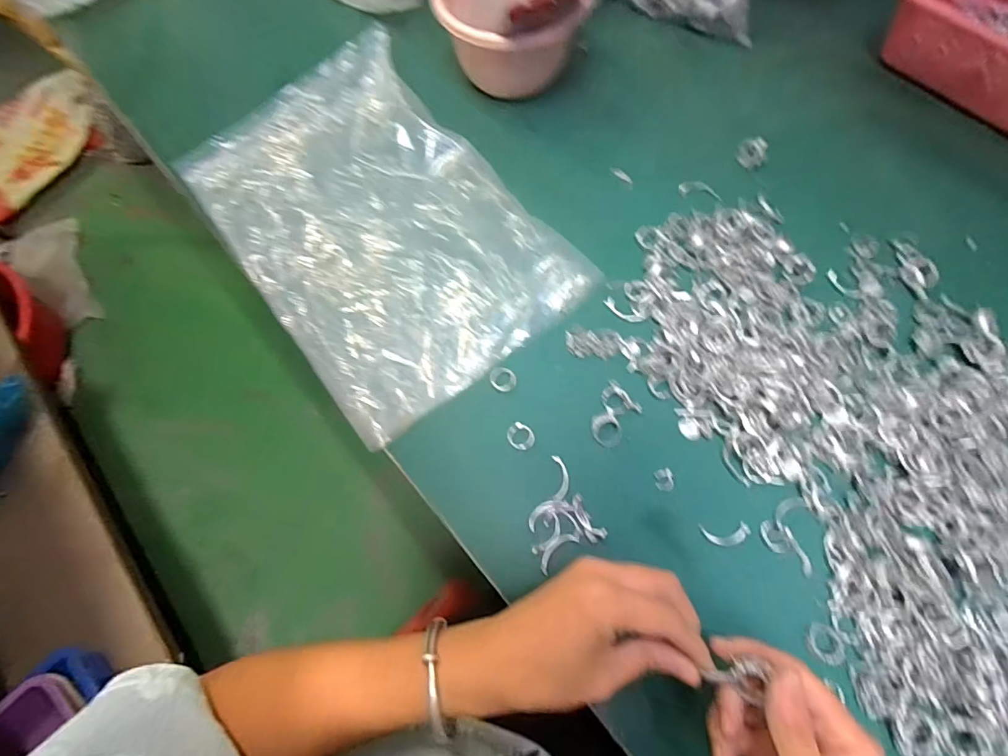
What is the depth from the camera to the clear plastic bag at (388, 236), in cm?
44.9
